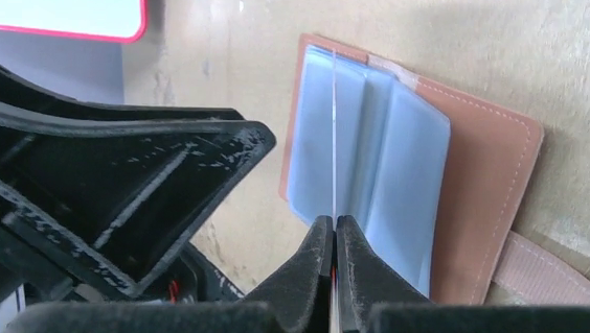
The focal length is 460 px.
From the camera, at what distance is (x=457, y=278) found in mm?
182

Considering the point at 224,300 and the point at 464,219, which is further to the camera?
the point at 224,300

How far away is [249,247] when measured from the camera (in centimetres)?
36.1

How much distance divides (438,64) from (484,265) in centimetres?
8.3

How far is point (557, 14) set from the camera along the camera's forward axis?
0.458 ft

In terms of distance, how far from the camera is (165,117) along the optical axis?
0.217 m

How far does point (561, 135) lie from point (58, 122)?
16.6cm

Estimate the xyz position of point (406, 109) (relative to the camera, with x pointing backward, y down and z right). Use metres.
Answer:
(-0.193, -0.025, 0.048)

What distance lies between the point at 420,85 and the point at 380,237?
74mm

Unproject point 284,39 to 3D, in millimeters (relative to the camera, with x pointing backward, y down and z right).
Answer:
(-289, -80, -6)

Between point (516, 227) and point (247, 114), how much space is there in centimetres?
22.6

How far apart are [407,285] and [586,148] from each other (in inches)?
3.55

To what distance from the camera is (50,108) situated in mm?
209

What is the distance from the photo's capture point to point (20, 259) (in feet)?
0.527

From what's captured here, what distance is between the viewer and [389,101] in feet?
0.661

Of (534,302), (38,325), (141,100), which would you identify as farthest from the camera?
(141,100)

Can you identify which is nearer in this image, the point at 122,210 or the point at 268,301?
the point at 268,301

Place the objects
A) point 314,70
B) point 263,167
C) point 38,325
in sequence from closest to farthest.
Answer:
point 38,325 < point 314,70 < point 263,167

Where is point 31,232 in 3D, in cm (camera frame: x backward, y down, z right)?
(-15.6, 2.2, -8.5)

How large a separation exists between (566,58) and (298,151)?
157mm

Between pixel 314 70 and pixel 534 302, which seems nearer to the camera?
pixel 534 302

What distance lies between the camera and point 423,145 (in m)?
0.187

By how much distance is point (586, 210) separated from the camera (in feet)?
0.445
